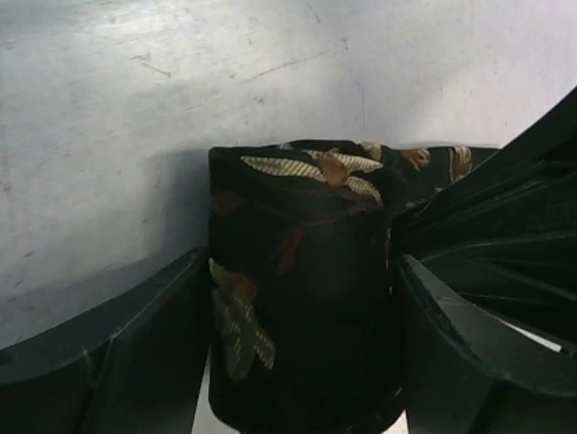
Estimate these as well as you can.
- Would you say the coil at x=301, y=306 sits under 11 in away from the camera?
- yes
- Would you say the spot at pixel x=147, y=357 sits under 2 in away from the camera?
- no
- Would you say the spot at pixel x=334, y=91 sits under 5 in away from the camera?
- no
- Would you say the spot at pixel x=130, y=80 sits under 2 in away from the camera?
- no
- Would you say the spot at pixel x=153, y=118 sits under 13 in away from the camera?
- yes
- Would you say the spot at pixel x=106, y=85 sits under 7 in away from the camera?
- yes
